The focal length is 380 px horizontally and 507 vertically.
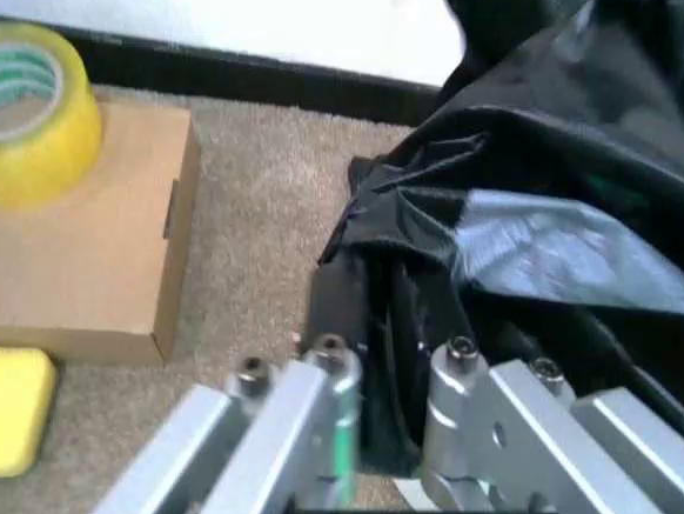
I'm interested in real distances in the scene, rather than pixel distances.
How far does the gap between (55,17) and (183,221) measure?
0.200 m

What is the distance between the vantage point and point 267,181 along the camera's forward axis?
0.444m

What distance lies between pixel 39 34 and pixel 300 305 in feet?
0.948

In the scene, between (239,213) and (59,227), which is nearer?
(59,227)

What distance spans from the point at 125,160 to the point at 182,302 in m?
0.112

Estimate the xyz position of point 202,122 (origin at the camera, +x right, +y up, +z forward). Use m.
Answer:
(-0.167, 0.120, 0.455)

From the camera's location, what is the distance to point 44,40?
0.319 m

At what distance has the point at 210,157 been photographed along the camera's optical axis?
1.452ft

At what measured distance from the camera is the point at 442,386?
8.7 cm

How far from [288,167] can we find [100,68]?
0.712ft

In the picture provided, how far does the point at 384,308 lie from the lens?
119 millimetres

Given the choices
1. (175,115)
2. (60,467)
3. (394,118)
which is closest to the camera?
(60,467)

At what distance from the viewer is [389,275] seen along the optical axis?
122 millimetres

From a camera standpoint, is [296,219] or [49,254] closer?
[49,254]

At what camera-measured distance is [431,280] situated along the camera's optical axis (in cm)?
11.4

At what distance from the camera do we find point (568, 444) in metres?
0.066

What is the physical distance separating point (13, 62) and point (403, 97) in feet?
1.257

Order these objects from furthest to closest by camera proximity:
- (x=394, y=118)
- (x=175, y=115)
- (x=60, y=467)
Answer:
(x=394, y=118), (x=175, y=115), (x=60, y=467)

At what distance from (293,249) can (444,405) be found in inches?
13.31

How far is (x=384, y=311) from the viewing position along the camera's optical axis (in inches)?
4.65

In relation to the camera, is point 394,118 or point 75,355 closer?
point 75,355

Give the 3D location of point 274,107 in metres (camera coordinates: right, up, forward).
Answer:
(-0.086, 0.143, 0.486)

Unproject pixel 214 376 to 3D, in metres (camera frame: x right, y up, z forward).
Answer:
(-0.117, -0.083, 0.349)
